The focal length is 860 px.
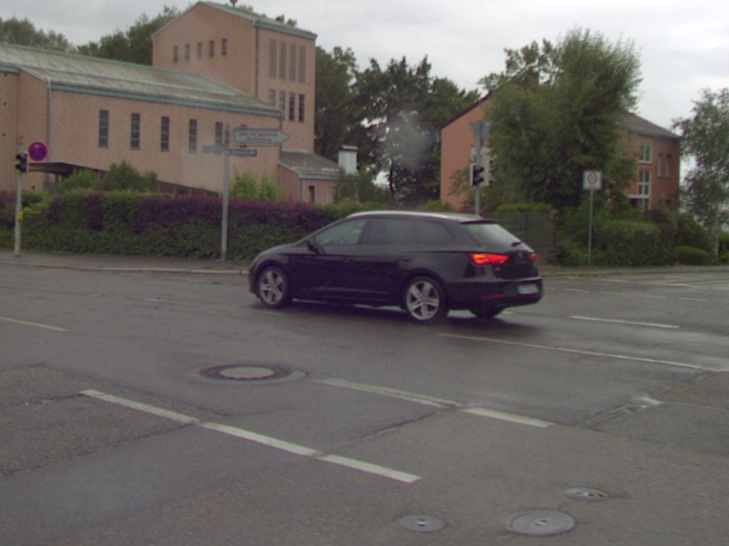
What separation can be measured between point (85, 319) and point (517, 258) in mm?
5644

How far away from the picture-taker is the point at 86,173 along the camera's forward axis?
44.3 meters

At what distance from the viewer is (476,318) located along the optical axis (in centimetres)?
1064

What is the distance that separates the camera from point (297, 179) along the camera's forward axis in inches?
2509

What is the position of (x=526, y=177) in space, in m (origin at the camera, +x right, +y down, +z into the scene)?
(6.02, -3.53, 32.78)

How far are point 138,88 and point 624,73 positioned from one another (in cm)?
3638

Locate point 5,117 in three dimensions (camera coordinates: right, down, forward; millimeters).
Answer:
(-21553, -9010, 49088)

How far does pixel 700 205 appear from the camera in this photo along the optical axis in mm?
50738

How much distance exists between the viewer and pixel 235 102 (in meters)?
64.8

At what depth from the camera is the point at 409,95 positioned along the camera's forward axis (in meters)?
73.6

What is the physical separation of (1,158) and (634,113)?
35.6 m

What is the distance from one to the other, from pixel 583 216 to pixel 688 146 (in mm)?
26557

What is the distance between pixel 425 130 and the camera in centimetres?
7142

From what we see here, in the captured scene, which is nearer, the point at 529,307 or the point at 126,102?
the point at 529,307

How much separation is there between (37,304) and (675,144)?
4963 cm

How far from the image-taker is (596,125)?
32201mm

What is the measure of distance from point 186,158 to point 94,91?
8499mm

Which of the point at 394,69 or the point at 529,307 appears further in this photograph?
the point at 394,69

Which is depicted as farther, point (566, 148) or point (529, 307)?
point (566, 148)

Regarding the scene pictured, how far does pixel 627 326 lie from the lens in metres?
12.1

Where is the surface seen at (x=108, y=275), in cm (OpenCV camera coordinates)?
(-619, 7, 2039)

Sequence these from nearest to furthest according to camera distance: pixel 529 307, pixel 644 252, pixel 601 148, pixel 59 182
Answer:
1. pixel 529 307
2. pixel 601 148
3. pixel 644 252
4. pixel 59 182

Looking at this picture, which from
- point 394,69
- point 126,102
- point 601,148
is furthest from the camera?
point 394,69
